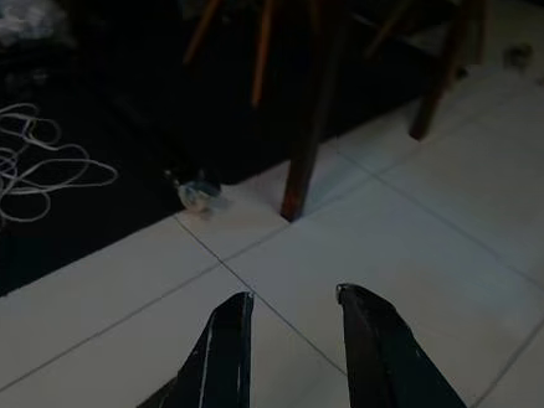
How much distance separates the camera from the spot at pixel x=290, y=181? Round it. 115 cm
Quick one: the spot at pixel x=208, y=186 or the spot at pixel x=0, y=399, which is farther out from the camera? The spot at pixel x=208, y=186
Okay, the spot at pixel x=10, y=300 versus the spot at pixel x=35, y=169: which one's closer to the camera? The spot at pixel x=10, y=300
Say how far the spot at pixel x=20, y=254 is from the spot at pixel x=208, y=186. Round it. 42 cm
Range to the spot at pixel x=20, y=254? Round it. 103 cm
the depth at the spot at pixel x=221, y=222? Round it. 118 cm
